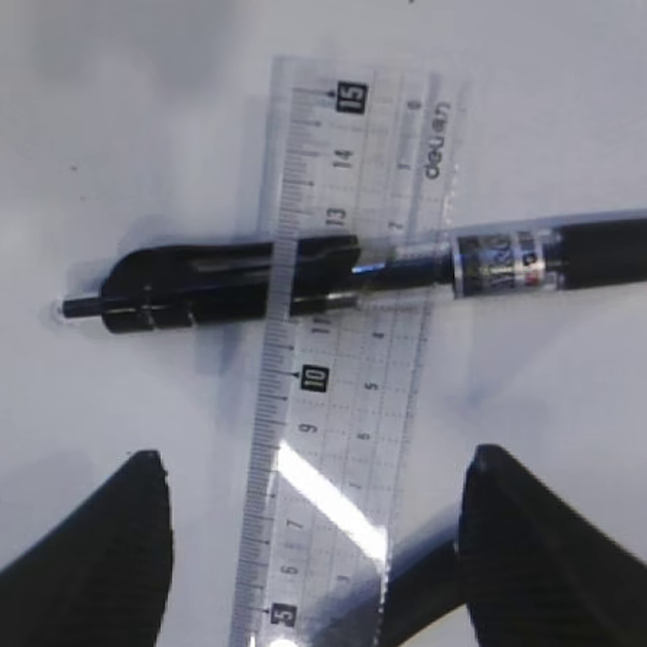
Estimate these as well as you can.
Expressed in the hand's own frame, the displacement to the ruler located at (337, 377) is 0.006 m right, 0.009 m up and 0.015 m forward.
